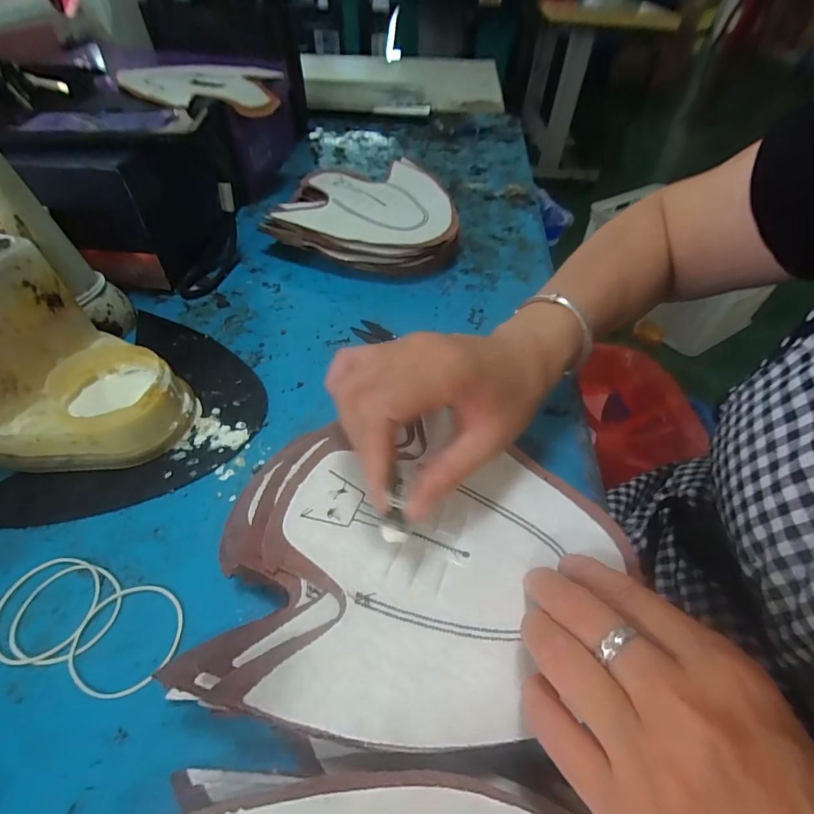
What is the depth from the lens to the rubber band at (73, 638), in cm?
22.6
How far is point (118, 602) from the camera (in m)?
0.217
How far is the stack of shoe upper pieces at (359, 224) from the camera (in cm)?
48.2
